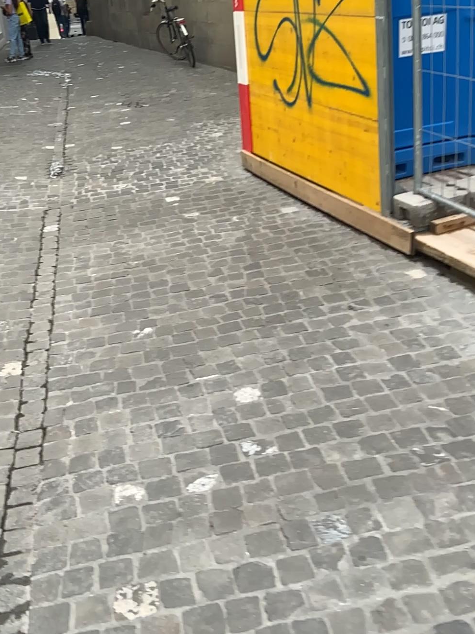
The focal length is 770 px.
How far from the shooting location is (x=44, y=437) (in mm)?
2711

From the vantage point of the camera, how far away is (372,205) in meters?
4.14

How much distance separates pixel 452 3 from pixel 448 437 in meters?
3.01

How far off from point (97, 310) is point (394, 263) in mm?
1475

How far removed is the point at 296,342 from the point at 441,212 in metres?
1.27

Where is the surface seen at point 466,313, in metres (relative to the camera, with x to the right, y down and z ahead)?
(0.96, -0.01, 3.27)

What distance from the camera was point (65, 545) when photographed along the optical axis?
2.20m

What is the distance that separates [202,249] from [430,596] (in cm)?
266

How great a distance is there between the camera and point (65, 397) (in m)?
2.95

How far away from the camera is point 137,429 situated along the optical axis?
2711 millimetres

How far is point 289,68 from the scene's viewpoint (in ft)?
15.5

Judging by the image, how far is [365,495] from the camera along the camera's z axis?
2.28m

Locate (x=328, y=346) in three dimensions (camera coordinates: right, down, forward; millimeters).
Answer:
(366, 117, 3112)

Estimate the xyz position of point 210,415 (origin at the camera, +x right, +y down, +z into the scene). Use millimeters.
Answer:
(-98, 348, 2758)

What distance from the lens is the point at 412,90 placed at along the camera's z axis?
4.62 metres

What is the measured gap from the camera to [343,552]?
2.08 meters

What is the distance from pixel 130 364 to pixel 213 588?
4.25 feet

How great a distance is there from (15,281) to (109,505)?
2015 mm
